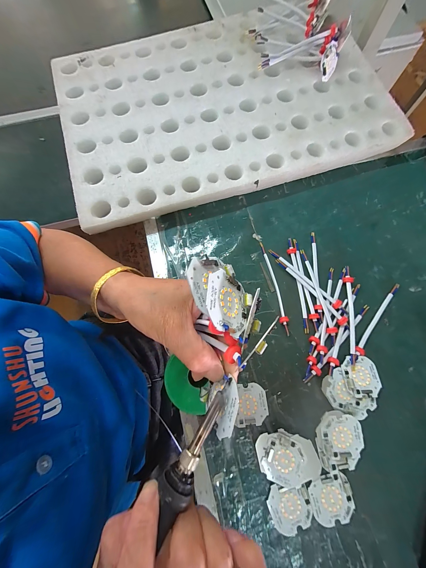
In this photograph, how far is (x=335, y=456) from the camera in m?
0.27

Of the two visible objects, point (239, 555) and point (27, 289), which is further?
point (27, 289)

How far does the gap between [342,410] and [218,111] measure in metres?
0.48

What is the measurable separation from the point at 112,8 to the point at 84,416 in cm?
95.7

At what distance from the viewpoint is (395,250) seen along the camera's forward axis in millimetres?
344

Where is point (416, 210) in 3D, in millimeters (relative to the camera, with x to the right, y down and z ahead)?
(339, -125, 363)

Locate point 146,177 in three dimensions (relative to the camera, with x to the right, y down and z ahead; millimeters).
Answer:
(-102, -166, 327)

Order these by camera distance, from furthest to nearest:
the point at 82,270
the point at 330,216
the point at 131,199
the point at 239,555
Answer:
the point at 330,216
the point at 131,199
the point at 82,270
the point at 239,555

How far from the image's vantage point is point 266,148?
34.3 cm

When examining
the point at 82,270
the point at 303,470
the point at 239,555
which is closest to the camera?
the point at 239,555

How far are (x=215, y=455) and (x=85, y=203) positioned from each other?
0.38 metres

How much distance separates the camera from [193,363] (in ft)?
0.53

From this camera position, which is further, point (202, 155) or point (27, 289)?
point (202, 155)

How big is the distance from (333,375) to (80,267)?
1.070 feet

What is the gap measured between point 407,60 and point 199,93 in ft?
1.78

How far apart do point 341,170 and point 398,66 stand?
15.95 inches

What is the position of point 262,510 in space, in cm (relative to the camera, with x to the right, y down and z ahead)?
(5.5, 25.0, 26.1)

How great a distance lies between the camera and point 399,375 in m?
0.30

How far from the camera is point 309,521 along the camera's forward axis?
258 millimetres

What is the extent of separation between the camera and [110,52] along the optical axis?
37.9cm

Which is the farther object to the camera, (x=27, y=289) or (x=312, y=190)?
(x=312, y=190)

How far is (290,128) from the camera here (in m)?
0.35

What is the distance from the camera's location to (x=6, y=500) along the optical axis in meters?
0.15
